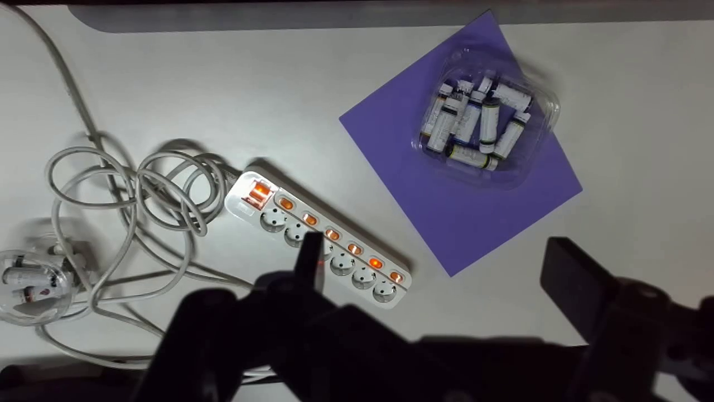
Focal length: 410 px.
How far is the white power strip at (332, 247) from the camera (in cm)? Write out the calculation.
Real size ~ 31.5 cm
Endpoints: (236, 182), (403, 296)
Apparent size = sqrt((403 - 236)**2 + (296 - 182)**2) = 202 px
Depth = focal length * real size / apparent size = 410 * 31.5 / 202 = 63.9 cm
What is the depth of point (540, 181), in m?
0.66
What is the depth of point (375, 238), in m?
0.66
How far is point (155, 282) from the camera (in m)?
0.65
